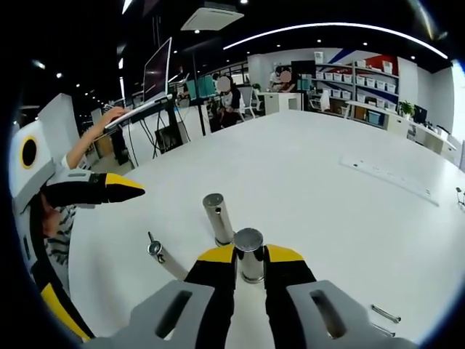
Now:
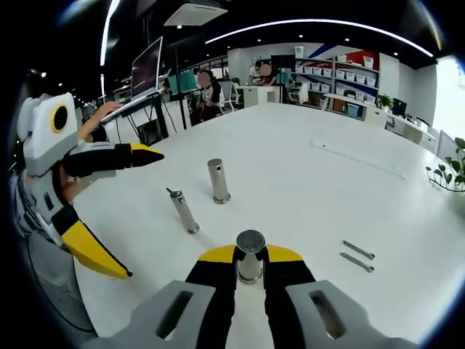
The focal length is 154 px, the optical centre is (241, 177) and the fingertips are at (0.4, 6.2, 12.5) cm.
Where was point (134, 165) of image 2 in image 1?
[112, 200]
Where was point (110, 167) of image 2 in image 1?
[87, 201]
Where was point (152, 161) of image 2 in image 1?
[133, 196]
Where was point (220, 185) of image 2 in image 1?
[225, 227]
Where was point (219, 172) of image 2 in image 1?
[220, 213]
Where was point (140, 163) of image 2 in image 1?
[118, 198]
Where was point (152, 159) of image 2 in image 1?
[133, 194]
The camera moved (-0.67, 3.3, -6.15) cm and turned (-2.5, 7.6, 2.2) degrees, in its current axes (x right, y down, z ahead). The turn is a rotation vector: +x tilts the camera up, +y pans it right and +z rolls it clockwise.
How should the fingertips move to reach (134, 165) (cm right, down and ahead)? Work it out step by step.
Match in image 1: (112, 200)
Lens distortion: too large to triangulate
Depth ≈ 15.5 cm
Right of the camera ≈ -13.1 cm
Down from the camera ≈ -1.5 cm
Offset = (right, down, depth) - fingertips = (-13.1, -1.5, 15.5) - (0.4, 6.2, 12.5) = (-13.5, -7.7, 3.0) cm
Between the fingers? no
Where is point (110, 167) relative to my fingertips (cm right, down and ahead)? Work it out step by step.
Match in image 1: (87, 201)
Lens distortion: too large to triangulate
Depth ≈ 13.2 cm
Right of the camera ≈ -15.6 cm
Down from the camera ≈ -1.2 cm
Offset = (right, down, depth) - fingertips = (-15.6, -1.2, 13.2) - (0.4, 6.2, 12.5) = (-16.0, -7.4, 0.7) cm
Between the fingers? no
